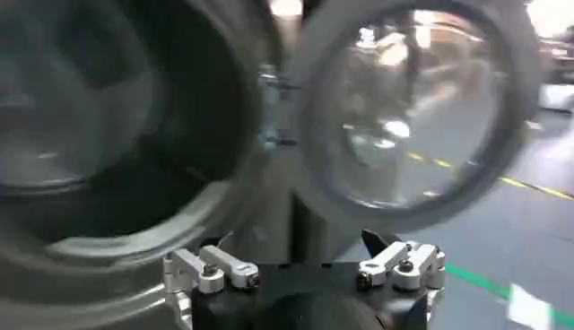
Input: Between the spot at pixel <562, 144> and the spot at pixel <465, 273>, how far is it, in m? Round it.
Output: about 1.9 m
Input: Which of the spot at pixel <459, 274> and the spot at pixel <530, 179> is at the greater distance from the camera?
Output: the spot at pixel <530, 179>
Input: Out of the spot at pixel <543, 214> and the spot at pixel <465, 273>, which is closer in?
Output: the spot at pixel <465, 273>
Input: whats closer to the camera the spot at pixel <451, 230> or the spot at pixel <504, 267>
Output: the spot at pixel <504, 267>
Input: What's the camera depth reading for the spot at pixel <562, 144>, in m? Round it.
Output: about 2.1 m
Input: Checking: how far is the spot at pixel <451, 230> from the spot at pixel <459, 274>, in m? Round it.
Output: about 0.3 m
